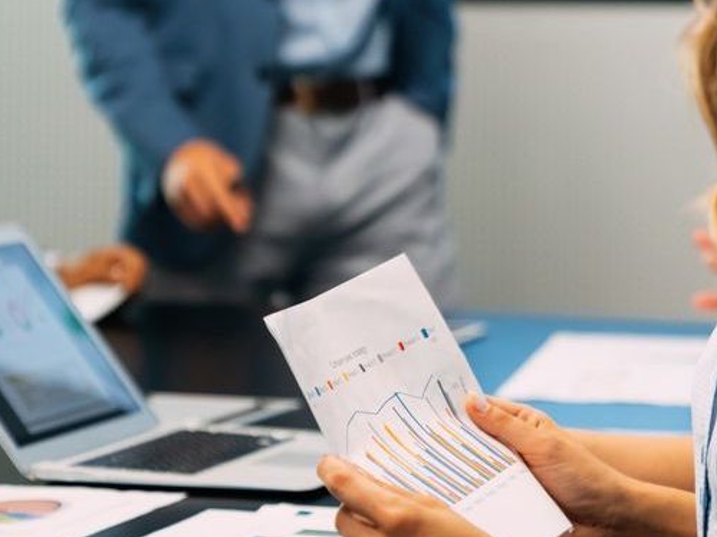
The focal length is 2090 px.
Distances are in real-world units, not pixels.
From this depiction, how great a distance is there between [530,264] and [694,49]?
8.57 feet

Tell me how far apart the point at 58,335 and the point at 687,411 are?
27.0 inches

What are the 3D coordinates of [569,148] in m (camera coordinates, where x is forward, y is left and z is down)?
(4.62, -0.47, -0.27)

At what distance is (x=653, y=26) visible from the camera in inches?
178

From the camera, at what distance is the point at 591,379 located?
8.19 feet

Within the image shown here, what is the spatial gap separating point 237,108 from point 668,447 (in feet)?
6.79

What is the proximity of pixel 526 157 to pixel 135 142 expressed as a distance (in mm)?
1442

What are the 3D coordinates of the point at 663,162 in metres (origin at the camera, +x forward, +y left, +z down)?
(4.59, -0.67, -0.23)

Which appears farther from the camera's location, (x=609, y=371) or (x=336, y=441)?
(x=609, y=371)

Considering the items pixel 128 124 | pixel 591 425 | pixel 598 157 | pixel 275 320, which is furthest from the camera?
pixel 598 157

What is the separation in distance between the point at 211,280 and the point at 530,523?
85.1 inches

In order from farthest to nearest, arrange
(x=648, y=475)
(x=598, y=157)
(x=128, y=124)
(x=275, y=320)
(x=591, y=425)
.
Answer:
1. (x=598, y=157)
2. (x=128, y=124)
3. (x=591, y=425)
4. (x=648, y=475)
5. (x=275, y=320)

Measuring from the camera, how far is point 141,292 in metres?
3.37

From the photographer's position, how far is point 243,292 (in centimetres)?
352

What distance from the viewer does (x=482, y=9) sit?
4.59 m

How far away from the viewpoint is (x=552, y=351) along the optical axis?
274 centimetres

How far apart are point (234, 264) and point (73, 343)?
4.49ft

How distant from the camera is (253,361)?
105 inches

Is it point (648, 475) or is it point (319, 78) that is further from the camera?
point (319, 78)

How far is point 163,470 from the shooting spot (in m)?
1.94

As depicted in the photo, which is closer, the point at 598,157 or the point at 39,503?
the point at 39,503

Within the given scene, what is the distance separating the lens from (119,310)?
3107mm

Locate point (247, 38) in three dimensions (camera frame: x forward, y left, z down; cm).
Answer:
(365, 19, -40)
